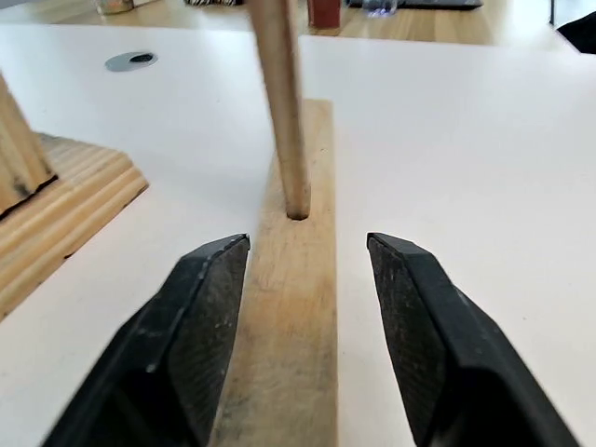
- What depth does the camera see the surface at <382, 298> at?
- Approximately 8.0 cm.
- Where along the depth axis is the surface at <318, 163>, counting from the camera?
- Approximately 16.1 cm.
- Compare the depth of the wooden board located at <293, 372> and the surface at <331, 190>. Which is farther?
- The surface at <331, 190>.
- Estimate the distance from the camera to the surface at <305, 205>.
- Approximately 12.2 cm.
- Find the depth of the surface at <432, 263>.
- Approximately 6.9 cm.
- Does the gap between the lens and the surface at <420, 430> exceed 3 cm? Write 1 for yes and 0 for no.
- 1
